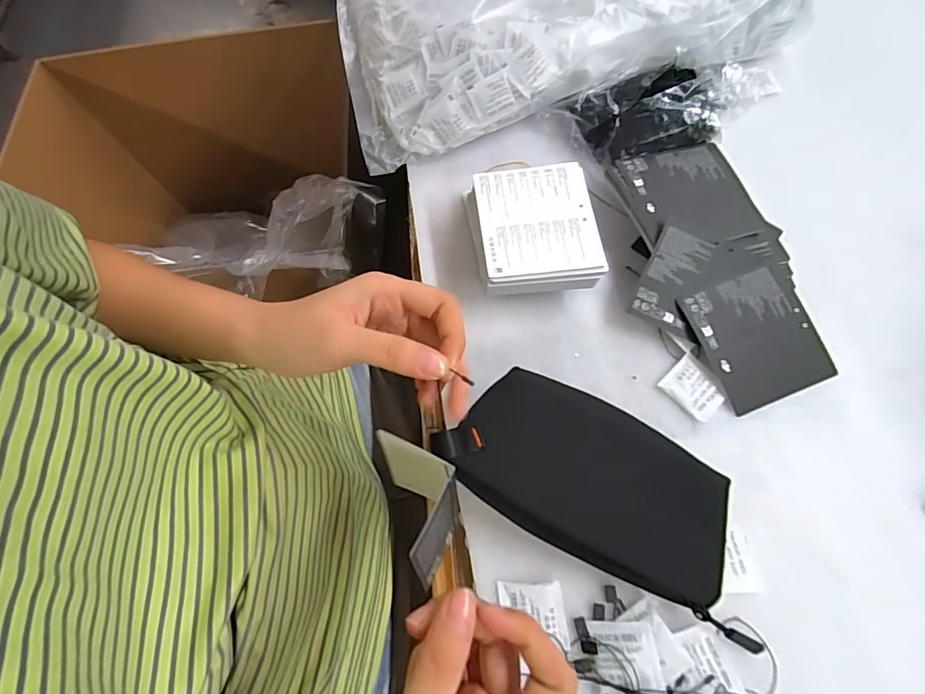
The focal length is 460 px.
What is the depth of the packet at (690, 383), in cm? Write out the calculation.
Edge pixels: (671, 367), (718, 411)
True span ≈ 5.0 cm
Span in pixels = √((718 - 671)² + (411 - 367)²) = 64 px
Depth = focal length · true span / span in pixels = 460 · 5.0 / 64 = 35.9 cm
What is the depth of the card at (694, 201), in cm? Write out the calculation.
Edge pixels: (608, 169), (780, 234)
True span ≈ 16.1 cm
Span in pixels = √((780 - 608)² + (234 - 169)²) = 184 px
Depth = focal length · true span / span in pixels = 460 · 16.1 / 184 = 40.3 cm
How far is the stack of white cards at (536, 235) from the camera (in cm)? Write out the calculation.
Edge pixels: (470, 225), (597, 225)
True span ≈ 11.2 cm
Span in pixels = 597 - 470 = 127 px
Depth = focal length · true span / span in pixels = 460 · 11.2 / 127 = 40.6 cm
